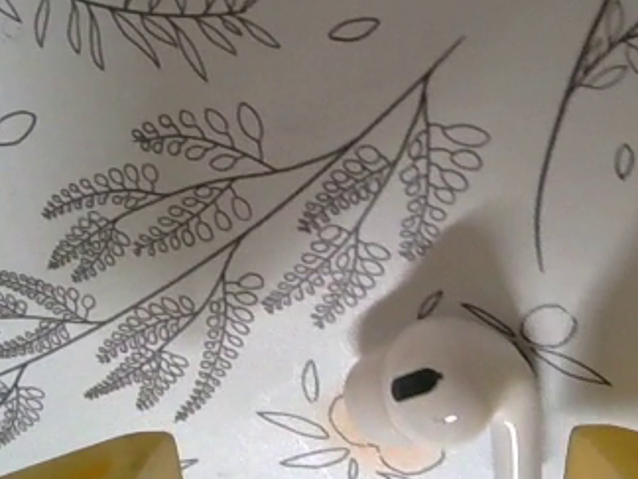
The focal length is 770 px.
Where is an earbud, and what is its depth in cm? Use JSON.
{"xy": [447, 379], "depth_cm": 9.5}
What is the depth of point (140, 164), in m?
0.098
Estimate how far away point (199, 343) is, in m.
0.108
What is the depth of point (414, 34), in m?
0.085
